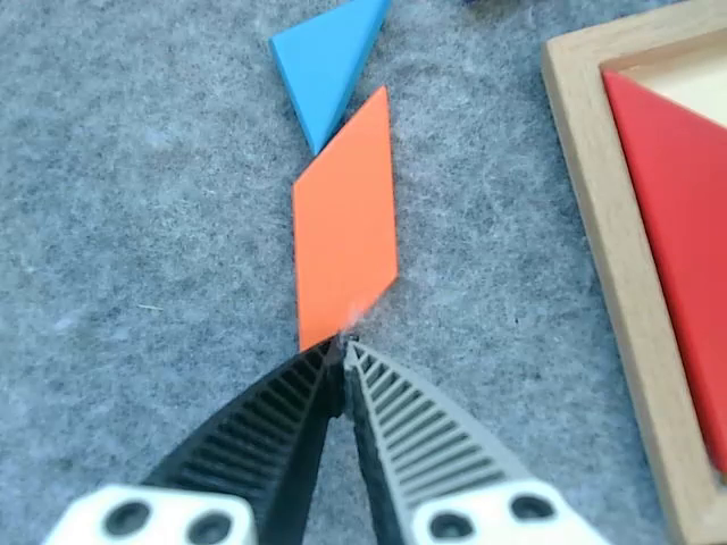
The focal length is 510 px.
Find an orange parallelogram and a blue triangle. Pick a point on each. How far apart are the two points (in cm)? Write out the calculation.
Orange parallelogram: pixel (344, 223), depth: about 12.4 cm
Blue triangle: pixel (328, 56), depth: about 12.9 cm
Gap across the image: about 4.2 cm
Depth gap = 12.9 - 12.4 = 0.5 cm
Straight-line distance = sqrt(gap across the image^2 + depth gap^2) = sqrt(4.2^2 + 0.5^2) = 4.2 cm
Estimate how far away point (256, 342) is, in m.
0.134
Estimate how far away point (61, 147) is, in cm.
14.3
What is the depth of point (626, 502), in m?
0.122
